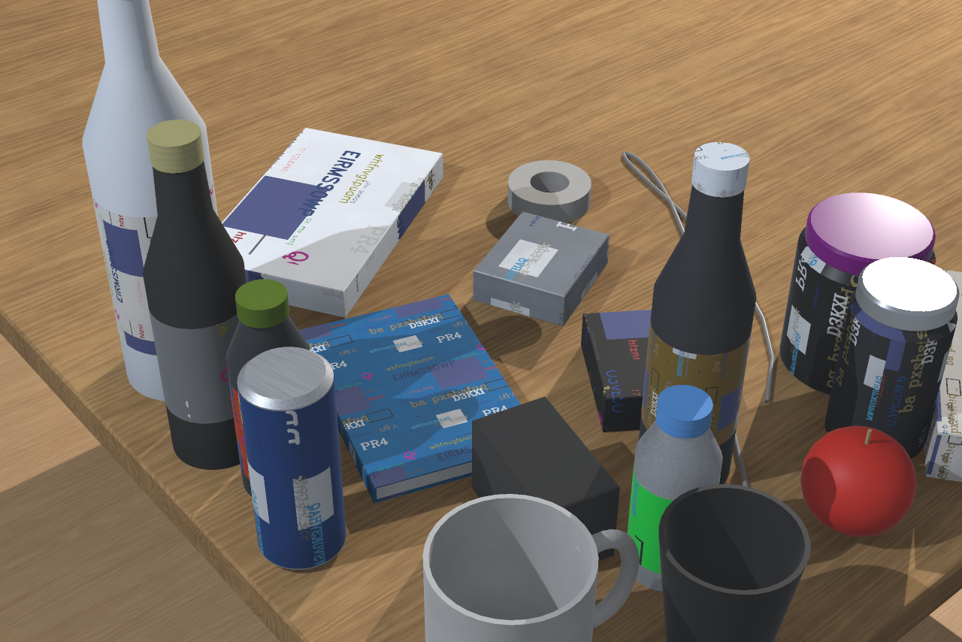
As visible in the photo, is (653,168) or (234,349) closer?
(234,349)

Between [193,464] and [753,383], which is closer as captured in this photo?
[193,464]

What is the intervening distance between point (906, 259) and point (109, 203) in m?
0.494

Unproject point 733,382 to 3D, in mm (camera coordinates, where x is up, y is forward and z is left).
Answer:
(-36, 844, -150)

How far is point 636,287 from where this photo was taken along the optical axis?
3.503 feet

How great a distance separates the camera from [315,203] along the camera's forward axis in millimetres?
1112

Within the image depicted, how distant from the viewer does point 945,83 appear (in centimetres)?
132.3

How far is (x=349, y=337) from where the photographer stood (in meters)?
0.996

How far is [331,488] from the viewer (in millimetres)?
812

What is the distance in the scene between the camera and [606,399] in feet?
3.023

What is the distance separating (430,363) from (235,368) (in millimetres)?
182

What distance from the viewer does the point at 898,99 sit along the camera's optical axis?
51.12 inches

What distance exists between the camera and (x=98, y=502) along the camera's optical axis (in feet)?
6.051

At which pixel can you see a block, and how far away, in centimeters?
(543, 464), 83.0 centimeters

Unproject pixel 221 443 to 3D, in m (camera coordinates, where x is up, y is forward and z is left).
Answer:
(-0.078, 0.897, 0.165)

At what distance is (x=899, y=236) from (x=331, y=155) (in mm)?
476

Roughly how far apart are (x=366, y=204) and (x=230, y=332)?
28.3 centimetres

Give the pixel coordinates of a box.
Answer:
(541,268)

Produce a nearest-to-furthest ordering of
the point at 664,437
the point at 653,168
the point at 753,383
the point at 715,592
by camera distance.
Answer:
the point at 715,592, the point at 664,437, the point at 753,383, the point at 653,168
